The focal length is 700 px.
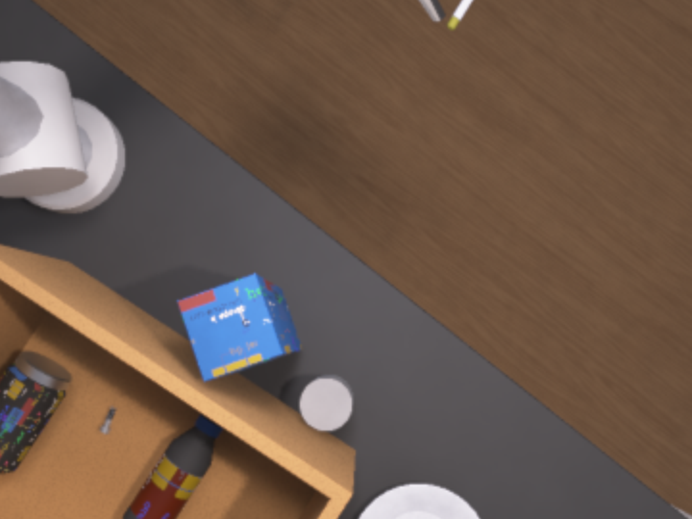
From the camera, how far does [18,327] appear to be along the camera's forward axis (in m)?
0.77

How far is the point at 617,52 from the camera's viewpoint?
4.837 ft

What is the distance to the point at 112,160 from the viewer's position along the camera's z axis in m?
0.80

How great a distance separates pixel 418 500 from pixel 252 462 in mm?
192

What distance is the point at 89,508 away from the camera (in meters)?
0.79

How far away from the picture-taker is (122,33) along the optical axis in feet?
4.94

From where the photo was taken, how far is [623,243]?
1431mm

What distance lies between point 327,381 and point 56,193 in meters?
0.38

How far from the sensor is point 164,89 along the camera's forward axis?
4.886 ft

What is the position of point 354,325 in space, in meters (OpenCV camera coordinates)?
(0.010, 0.077, 0.807)

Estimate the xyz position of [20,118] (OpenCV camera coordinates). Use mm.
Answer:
(-302, -130, 654)

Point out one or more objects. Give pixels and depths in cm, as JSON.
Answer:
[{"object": "bottle", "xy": [173, 481], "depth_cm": 73.9}, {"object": "cylinder", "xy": [327, 402], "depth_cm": 73.0}]

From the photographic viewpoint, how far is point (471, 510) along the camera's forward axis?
0.76 m
